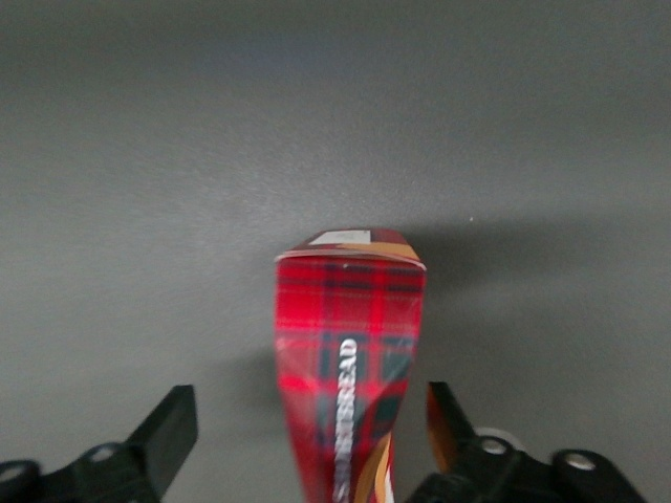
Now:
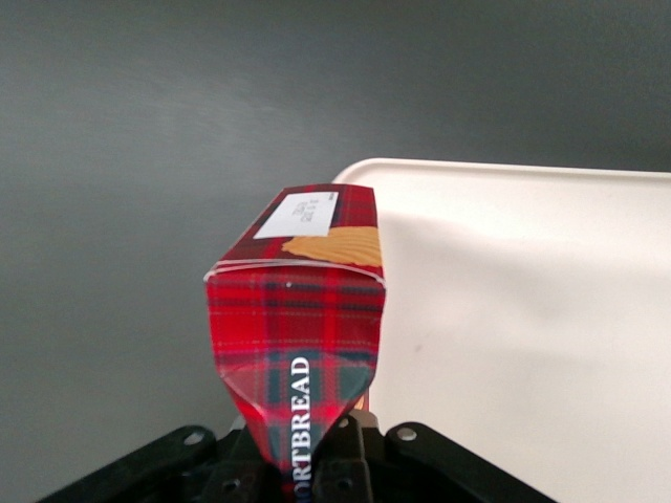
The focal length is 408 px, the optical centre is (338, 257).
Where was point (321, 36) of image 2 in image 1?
out of view
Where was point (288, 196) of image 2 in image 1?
moved
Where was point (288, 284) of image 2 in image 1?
moved
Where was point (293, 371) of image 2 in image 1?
moved
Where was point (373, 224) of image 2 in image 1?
moved
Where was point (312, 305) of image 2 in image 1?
moved
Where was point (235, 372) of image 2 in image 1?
moved
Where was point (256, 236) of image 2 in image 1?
moved
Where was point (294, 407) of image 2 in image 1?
moved
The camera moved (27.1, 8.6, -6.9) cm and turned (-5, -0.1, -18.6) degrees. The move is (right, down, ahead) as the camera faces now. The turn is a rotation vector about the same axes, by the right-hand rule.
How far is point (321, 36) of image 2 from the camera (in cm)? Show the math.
Same point in image 1: out of view, so can't triangulate
Depth by eye ≈ 25.7 cm
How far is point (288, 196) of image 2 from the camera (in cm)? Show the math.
Same point in image 1: it moved, so can't triangulate
Depth by eye ≈ 14.9 cm
